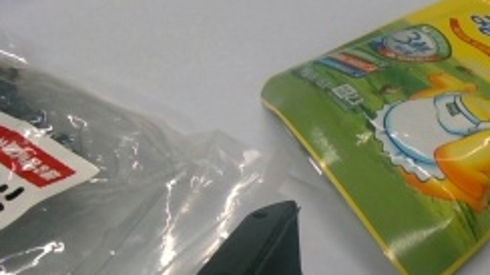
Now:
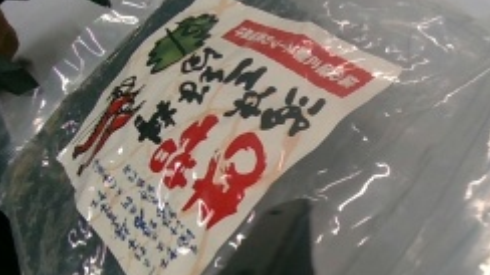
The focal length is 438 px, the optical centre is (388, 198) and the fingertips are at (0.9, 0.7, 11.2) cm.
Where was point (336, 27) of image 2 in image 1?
[50, 129]
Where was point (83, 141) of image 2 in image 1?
out of view
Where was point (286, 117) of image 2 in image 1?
out of view
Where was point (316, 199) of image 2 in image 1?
out of view
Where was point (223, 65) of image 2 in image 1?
out of view
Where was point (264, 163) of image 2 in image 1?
out of view
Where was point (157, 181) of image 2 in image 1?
out of view
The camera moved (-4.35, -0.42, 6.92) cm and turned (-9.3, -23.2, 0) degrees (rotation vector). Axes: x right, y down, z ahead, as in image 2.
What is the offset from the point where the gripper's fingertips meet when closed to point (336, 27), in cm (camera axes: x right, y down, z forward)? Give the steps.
Same point in image 1: (50, 129)
Lens distortion: small
Corrected for the turn = (50, 129) rotated by (9.3, 23.2, 0) degrees = (269, 73)
Parallax in x = 269 - 336 = -67 px
Pixels from centre = 269 - 388 = -119 px
Depth = (focal length * move right - pixels from centre * move ahead) / parallax = (438 * (-4.35) - (-119) * 6.92) / (-67) = (-1905.3 - (-823.48)) / (-67) = -1081.82 / (-67) = 16.1 cm
Right of the camera = (x - centre x) * depth / focal length = (336 - 388) * 16.1 / 438 = -1.9 cm
Down from the camera = (y - centre y) * depth / focal length = (27 - 198) * 16.1 / 438 = -6.3 cm
Offset = (right, down, depth) - fingertips = (-1.9, -6.3, 16.1) - (0.9, 0.7, 11.2) = (-2.8, -7.0, 4.9) cm
Would closing now pinch that exact spot? no
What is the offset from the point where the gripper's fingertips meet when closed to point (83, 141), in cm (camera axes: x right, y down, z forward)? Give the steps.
Same point in image 1: out of view, so can't triangulate
Estimated depth ~ 17.4 cm
Right of the camera ~ -12.3 cm
Down from the camera ~ -2.3 cm
Offset = (right, down, depth) - fingertips = (-12.3, -2.3, 17.4) - (0.9, 0.7, 11.2) = (-13.2, -3.0, 6.2) cm
Would closing now pinch that exact spot? no
